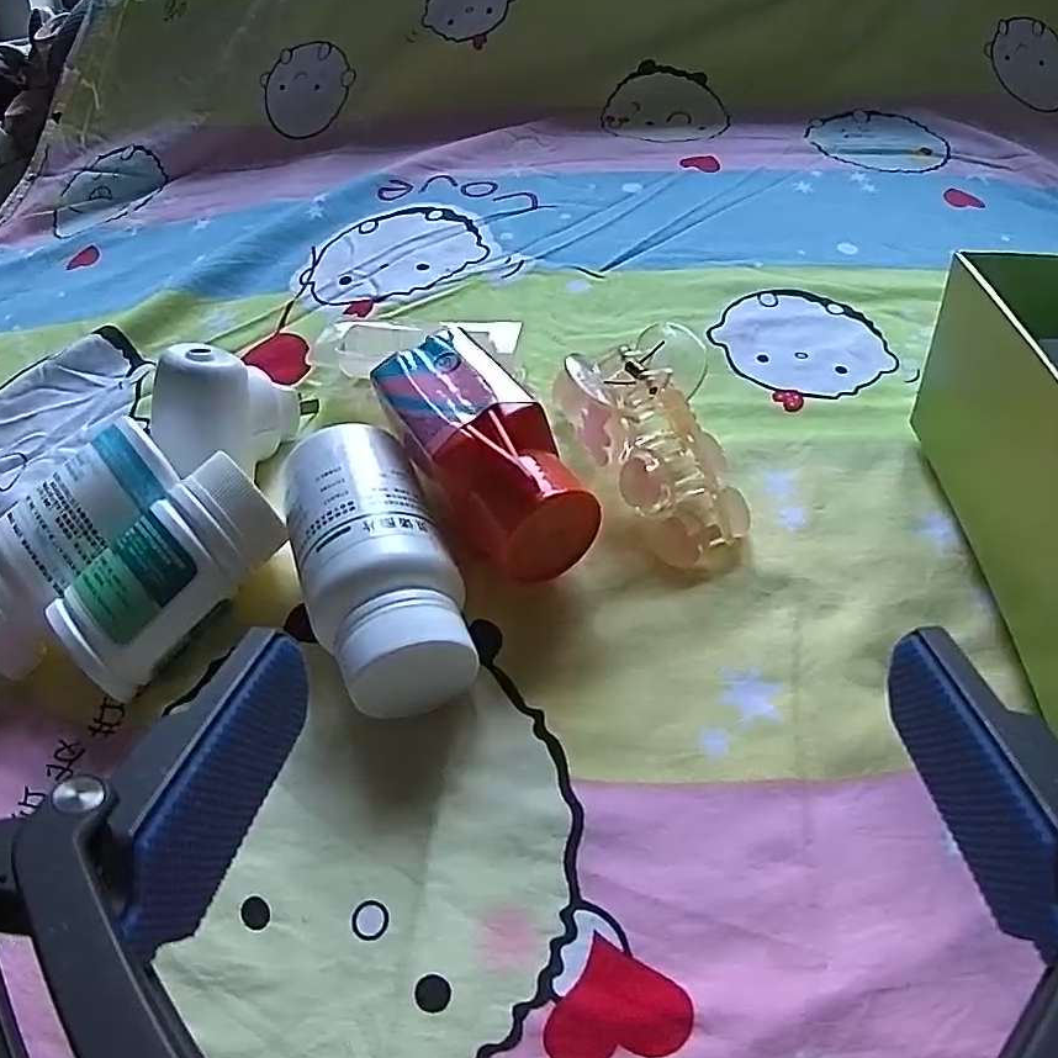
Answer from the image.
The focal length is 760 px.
Where in the image do you see the red cup-like container, and how far from the camera (in millimetres)?
<496, 460>, 206 mm

